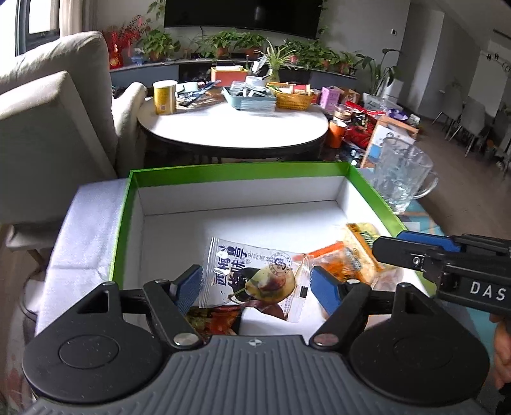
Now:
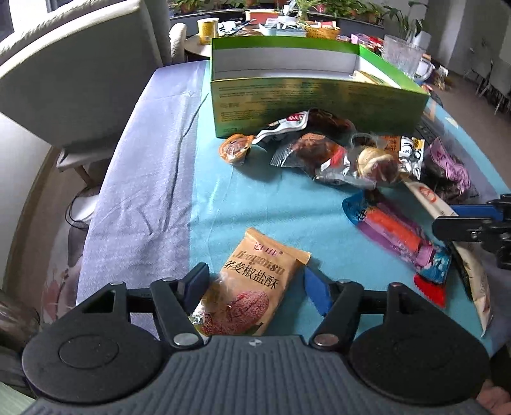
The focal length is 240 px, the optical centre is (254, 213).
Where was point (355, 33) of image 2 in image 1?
[326, 86]
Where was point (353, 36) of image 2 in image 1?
[324, 89]
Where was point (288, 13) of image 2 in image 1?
[257, 71]
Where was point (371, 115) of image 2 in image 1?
hidden
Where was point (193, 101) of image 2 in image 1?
hidden
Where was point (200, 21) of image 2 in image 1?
[155, 86]
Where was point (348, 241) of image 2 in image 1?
out of view
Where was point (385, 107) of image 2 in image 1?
hidden
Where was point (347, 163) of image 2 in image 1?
out of view
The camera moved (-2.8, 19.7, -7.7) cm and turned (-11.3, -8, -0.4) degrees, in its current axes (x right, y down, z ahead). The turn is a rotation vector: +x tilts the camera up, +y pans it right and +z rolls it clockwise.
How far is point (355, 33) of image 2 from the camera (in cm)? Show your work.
Same point in image 1: (326, 86)
Lens distortion: too large to triangulate
Estimated depth ≈ 196.8 cm
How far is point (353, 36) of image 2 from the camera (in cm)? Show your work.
Same point in image 1: (324, 89)
Lens distortion: too large to triangulate
Estimated depth ≈ 189.0 cm
